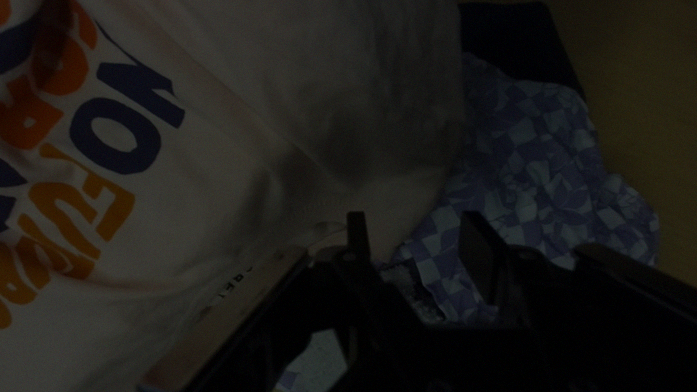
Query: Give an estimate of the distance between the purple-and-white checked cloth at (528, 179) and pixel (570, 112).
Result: ~2.2 inches.
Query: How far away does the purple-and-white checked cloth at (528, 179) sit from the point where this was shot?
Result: ~9.4 inches.
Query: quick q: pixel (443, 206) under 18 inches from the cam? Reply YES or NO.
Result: YES.
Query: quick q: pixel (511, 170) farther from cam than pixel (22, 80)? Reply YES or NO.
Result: YES.
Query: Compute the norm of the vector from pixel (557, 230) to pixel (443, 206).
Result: ~3.0 inches.
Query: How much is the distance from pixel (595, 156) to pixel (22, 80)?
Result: ~12.6 inches.
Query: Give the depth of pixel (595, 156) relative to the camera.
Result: ~10.2 inches.
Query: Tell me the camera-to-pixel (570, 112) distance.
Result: ~10.0 inches.
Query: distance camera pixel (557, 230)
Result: ~9.4 inches.
